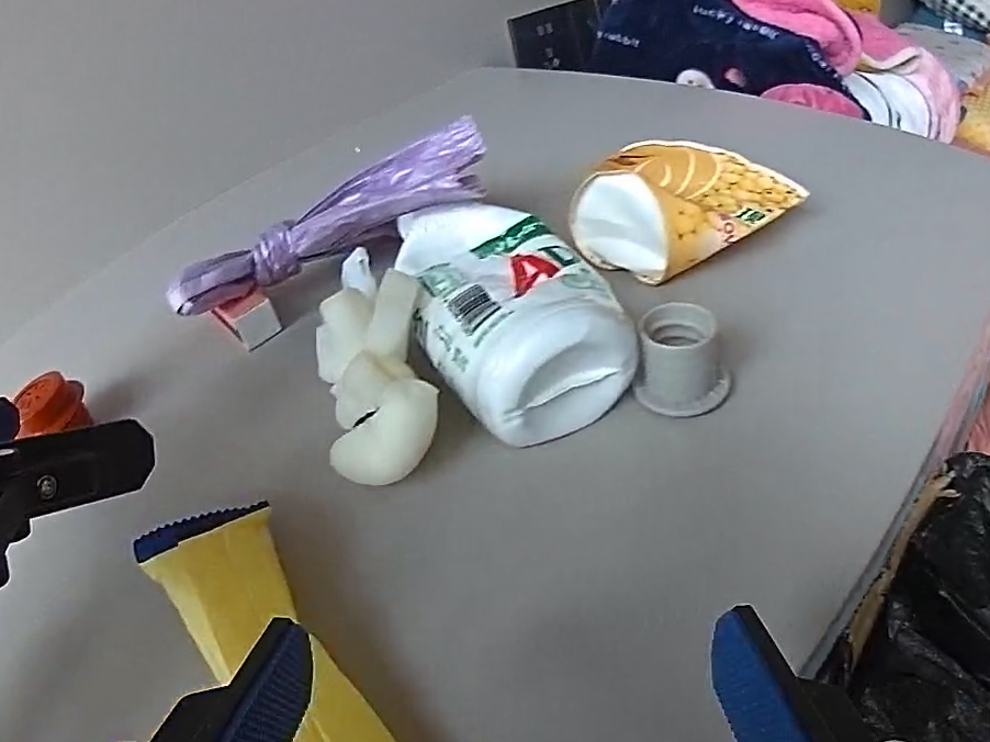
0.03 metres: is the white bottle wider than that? Yes.
